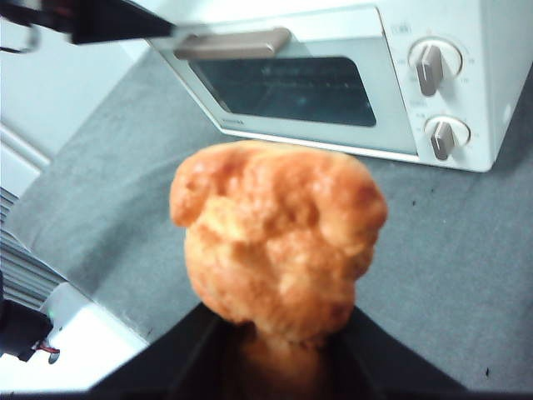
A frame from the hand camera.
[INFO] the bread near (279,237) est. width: 5 centimetres
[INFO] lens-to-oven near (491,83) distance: 27 centimetres
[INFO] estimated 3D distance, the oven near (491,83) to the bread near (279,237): 26 centimetres
